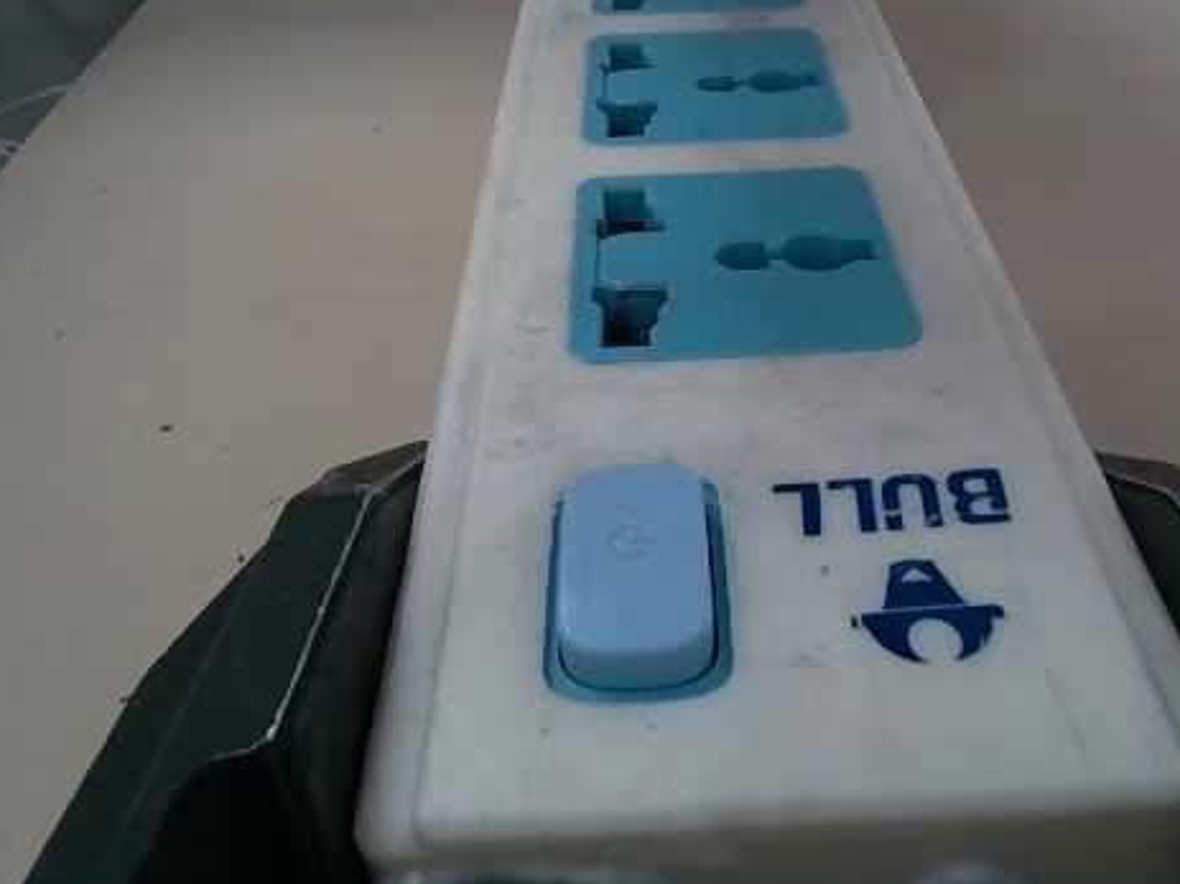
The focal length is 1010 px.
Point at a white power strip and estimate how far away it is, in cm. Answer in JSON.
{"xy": [783, 317], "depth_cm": 9.1}
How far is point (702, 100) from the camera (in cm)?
12.4
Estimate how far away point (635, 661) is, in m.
0.065
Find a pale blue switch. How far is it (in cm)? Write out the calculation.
Position in the image: (635, 612)
Edges: (634, 467), (634, 689)
Size in the image = 689 - 467 = 222 px
Real size ≈ 1.6 cm
Distance from the camera = focal length × real size / size in the image = 1010 × 1.6 / 222 = 7.3 cm
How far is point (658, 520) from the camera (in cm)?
7.1
